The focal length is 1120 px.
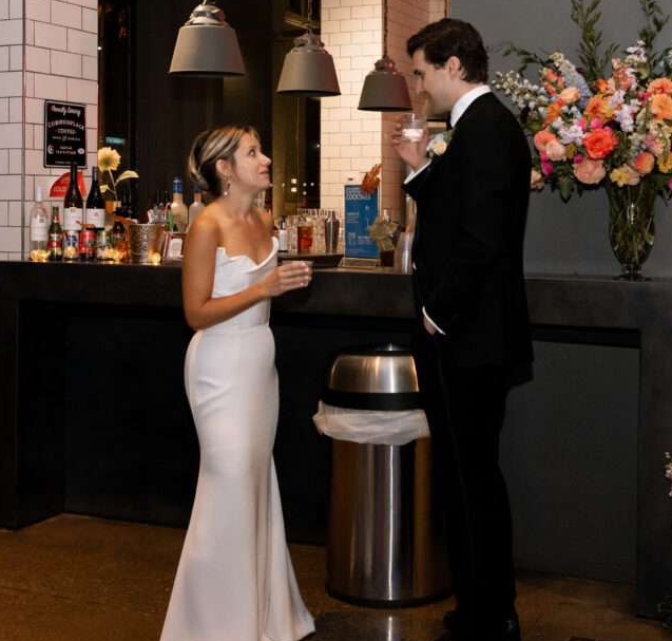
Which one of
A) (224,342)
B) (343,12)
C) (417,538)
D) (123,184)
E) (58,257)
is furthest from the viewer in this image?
(343,12)

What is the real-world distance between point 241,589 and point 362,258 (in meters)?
1.54

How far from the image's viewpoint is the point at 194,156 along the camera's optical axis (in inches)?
127

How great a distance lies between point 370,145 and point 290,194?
2.96ft

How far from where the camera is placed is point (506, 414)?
410 centimetres

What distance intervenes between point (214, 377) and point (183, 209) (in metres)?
1.96

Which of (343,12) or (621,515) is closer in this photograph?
(621,515)

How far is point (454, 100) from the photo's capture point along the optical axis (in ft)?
10.1

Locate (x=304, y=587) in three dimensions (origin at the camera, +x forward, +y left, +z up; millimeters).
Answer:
(3870, 107, -910)

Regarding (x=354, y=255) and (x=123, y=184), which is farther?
(x=123, y=184)

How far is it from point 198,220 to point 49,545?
1.90 m

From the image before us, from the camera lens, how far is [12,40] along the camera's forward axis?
4.78m

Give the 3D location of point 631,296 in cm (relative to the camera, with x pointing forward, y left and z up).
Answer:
(347, -92, 8)

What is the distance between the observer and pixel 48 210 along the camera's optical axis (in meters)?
4.88

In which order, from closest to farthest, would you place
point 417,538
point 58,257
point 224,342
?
point 224,342 → point 417,538 → point 58,257

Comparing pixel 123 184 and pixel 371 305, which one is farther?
pixel 123 184

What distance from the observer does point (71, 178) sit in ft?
15.9

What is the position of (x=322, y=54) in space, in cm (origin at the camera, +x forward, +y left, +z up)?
(592, 7, 141)

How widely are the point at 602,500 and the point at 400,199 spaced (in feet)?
22.4

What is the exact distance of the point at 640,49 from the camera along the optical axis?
11.9 feet

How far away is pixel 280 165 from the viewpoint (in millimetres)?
9987

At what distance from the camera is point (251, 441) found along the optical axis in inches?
121

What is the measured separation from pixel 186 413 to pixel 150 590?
38.1 inches
